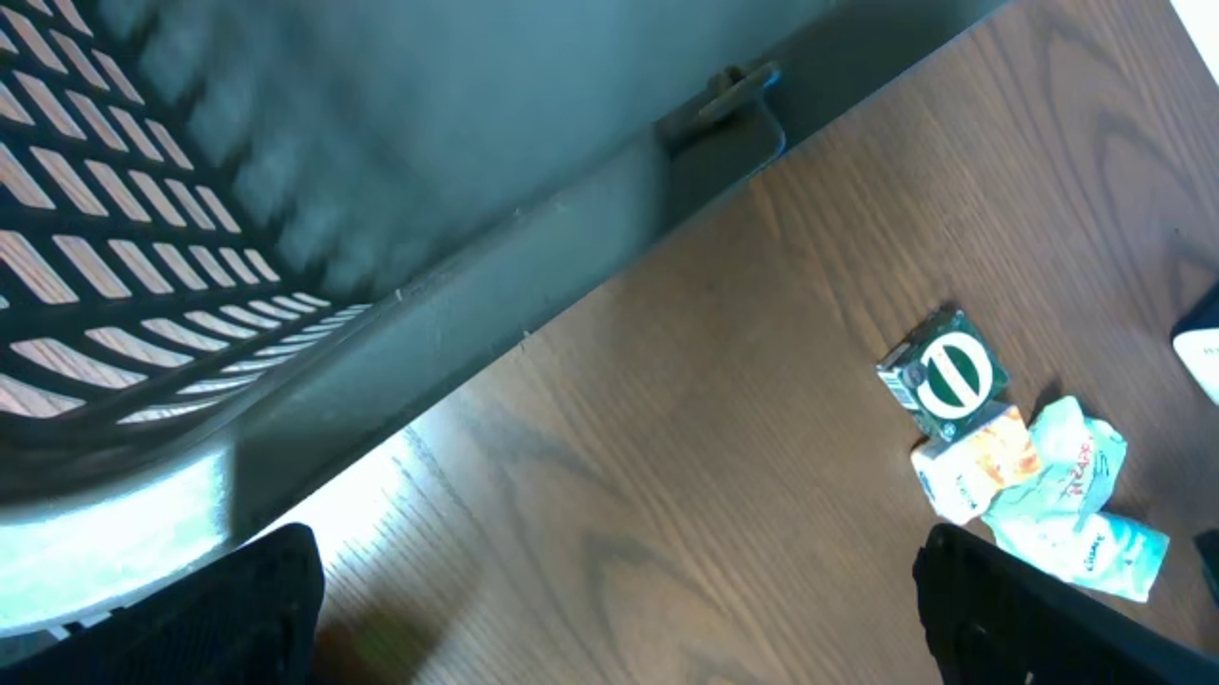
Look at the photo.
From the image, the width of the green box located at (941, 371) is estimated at 7 cm.
